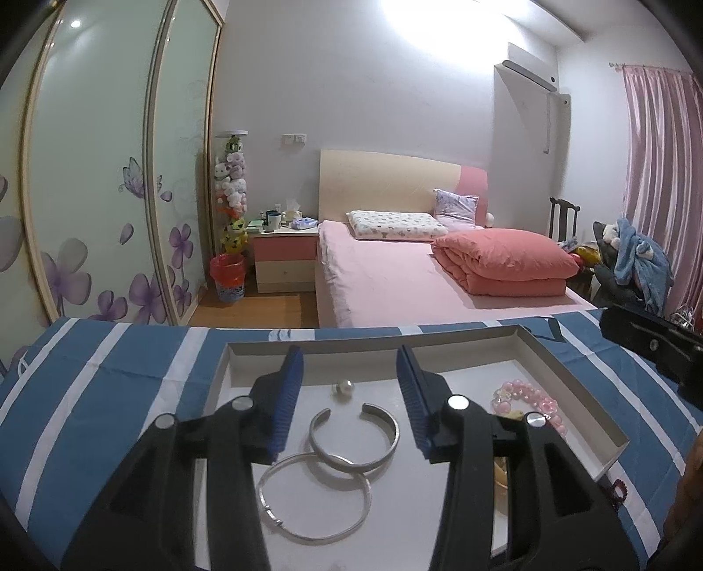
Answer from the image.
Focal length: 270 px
Q1. How far from the surface at (335, 372) is the surface at (270, 402) in centimetres?
A1. 16

Q2. How far from the tray at (571, 387) is the surface at (355, 156) in centimetres?
A2. 199

Q3. How far from the surface at (230, 154) is the pearl earring at (344, 388) in centimetres?
A3. 185

Q4. How far from the surface at (329, 95) is the surface at (484, 146) in centimetres?
A4. 141

Q5. I'd like the distance from the camera to the pearl earring at (344, 388). Give it in centimetres.
A5. 23

Q6. Along the viewing direction, how far away is the surface at (355, 156) in centimetres?
A6. 185

